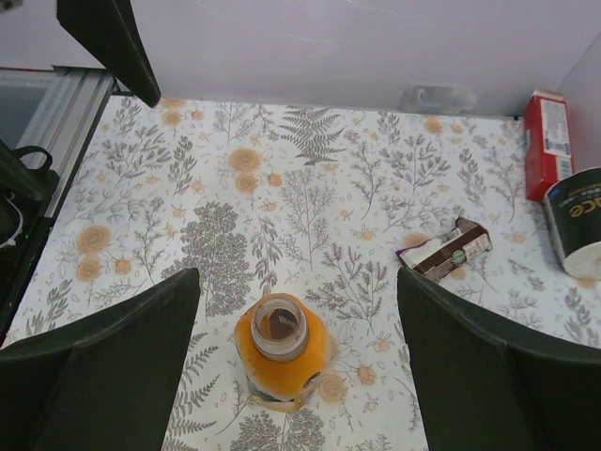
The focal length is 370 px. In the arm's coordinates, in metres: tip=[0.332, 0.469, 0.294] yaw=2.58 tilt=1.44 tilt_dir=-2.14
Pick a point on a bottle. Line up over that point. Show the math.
Bottle: at (285, 345)
Where the gripper would land: (291, 326)
Error right in the image: about -0.003 m
Error up in the image: about -0.010 m
Image right, in the arm's axes = (cos(yaw), sin(yaw)) = (cos(2.58), sin(2.58)) = (-0.846, 0.533)
Image up, in the arm's axes = (-sin(yaw), cos(yaw)) = (-0.533, -0.846)
Move = error right * image right + error up * image up = -0.003 * (-0.846, 0.533) + (-0.010) * (-0.533, -0.846) = (0.008, 0.007) m
New position = tip + move = (0.332, 0.469) + (0.008, 0.007) = (0.340, 0.476) m
Length of the move = sqrt(0.008^2 + 0.007^2) = 0.011 m
Lined up before the move (within 0.02 m)? 0.011 < 0.02, so yes
